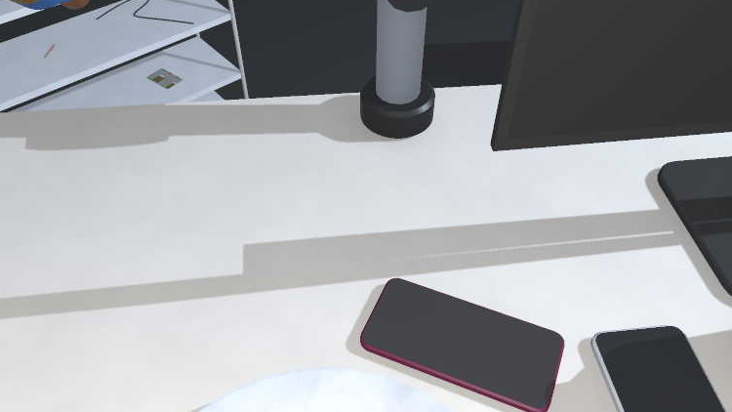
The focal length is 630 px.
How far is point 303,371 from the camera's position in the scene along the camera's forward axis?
442mm

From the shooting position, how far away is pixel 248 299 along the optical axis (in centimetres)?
51.3

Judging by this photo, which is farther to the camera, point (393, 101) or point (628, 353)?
point (393, 101)

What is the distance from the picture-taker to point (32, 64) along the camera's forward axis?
1.409 m

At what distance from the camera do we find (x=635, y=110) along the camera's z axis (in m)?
0.440

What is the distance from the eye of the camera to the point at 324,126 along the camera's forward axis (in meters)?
0.664

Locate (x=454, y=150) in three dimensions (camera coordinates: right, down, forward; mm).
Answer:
(90, -56, 638)

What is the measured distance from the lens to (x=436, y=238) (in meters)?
0.558

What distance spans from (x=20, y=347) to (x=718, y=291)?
1.844 ft

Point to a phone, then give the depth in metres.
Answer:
[466, 345], 0.475 metres

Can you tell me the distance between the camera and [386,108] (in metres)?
0.629

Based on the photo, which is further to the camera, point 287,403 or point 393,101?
point 393,101

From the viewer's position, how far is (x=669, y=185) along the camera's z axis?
591mm

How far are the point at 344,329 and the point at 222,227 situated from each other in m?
0.155

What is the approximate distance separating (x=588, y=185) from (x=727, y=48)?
0.213 metres

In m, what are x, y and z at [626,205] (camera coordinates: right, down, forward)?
(0.244, 0.000, 0.587)

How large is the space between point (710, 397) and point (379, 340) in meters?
0.240

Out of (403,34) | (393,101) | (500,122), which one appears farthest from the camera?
(393,101)
